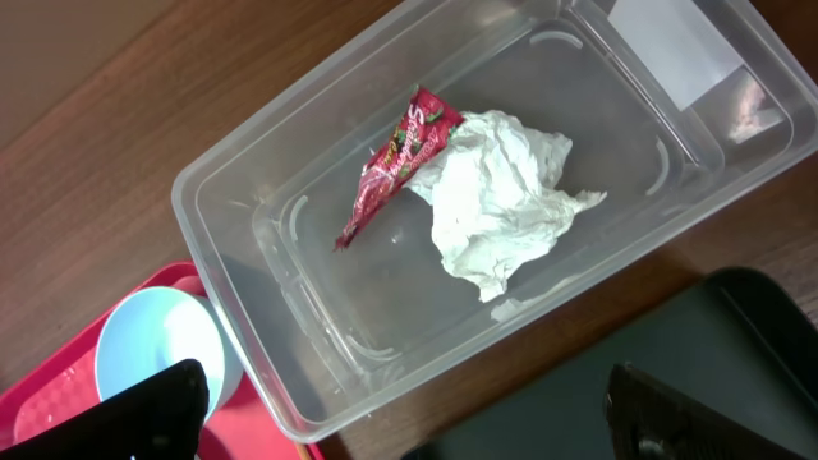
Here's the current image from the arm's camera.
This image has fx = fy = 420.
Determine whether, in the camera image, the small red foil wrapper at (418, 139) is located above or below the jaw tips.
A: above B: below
A
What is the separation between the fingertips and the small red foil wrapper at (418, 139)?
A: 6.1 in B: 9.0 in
B
